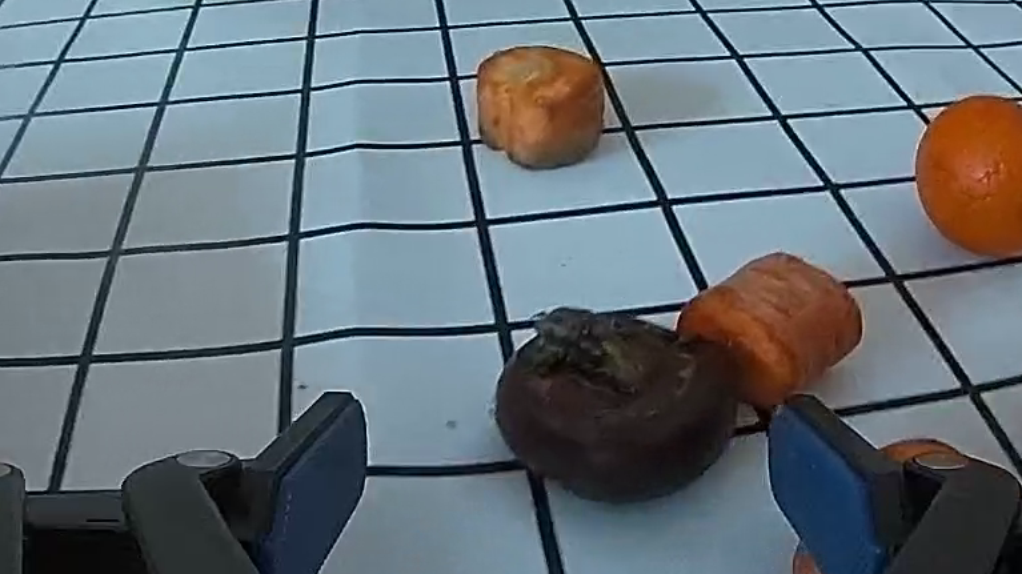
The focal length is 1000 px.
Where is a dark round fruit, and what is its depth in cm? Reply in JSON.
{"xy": [609, 405], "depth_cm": 16.8}
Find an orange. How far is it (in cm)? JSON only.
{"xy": [994, 164], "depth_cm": 22.4}
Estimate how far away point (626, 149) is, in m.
0.284
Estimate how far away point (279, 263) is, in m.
0.236
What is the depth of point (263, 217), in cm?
25.2
